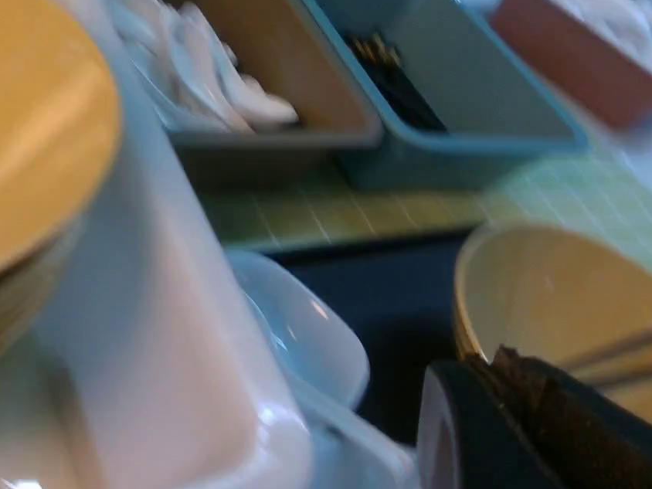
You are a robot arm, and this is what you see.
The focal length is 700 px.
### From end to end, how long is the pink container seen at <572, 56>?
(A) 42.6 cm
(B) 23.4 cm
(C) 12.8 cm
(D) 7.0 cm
B

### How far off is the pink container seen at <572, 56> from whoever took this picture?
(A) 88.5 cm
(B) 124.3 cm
A

